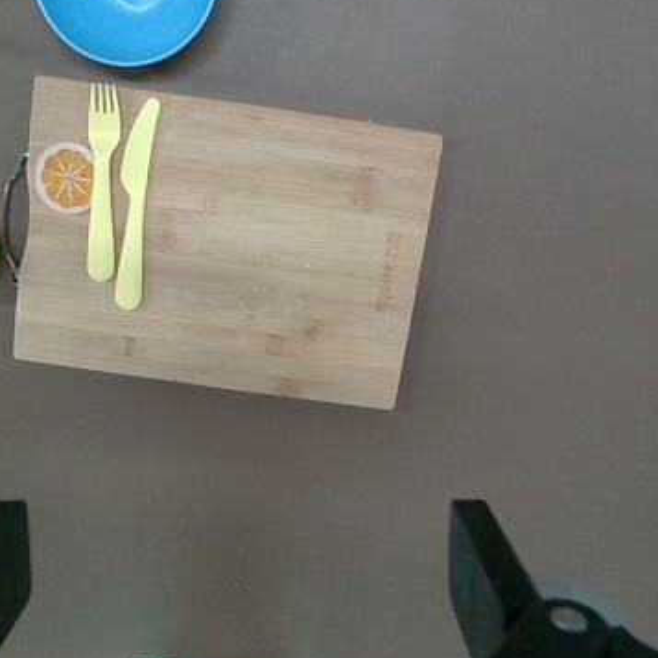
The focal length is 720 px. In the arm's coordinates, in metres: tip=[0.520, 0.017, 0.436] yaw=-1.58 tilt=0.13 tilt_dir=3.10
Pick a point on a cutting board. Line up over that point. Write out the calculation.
Cutting board: at (286, 218)
Going straight down, the gripper lands at: (274, 209)
Error right in the picture ≈ 0.009 m
Error up in the picture ≈ -0.007 m
Picture right, in the arm's axes = (cos(yaw), sin(yaw)) = (cos(-1.58), sin(-1.58)) = (-0.009, -1.000)
Picture up, in the arm's axes = (-sin(yaw), cos(yaw)) = (1.000, -0.009)
Move = error right × picture right + error up × picture up = 0.009 × (-0.009, -1.000) + (-0.007) × (1.000, -0.009) = (-0.007, -0.009) m
Target = tip + move = (0.520, 0.017) + (-0.007, -0.009) = (0.513, 0.008) m
Length of the move = √((-0.007)² + (-0.009)²) = 0.011 m
Lined up already (within 0.02 m)? 0.011 < 0.02, so yes
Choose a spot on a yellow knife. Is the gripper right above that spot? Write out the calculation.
Yellow knife: at (135, 168)
Going straight down, the gripper lands at: (274, 209)
Error right in the picture ≈ -0.111 m
Error up in the picture ≈ 0.037 m
Picture right, in the arm's axes = (cos(yaw), sin(yaw)) = (cos(-1.58), sin(-1.58)) = (-0.009, -1.000)
Picture up, in the arm's axes = (-sin(yaw), cos(yaw)) = (1.000, -0.009)
Move = error right × picture right + error up × picture up = -0.111 × (-0.009, -1.000) + 0.037 × (1.000, -0.009) = (0.038, 0.111) m
Target = tip + move = (0.520, 0.017) + (0.038, 0.111) = (0.558, 0.128) m
Length of the move = √(0.038² + 0.111²) = 0.117 m
Lined up (within 0.02 m)? 0.117 ≥ 0.02, so no
